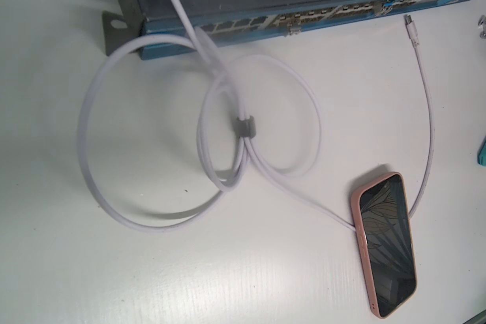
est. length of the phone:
5.8in
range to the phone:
11.3in
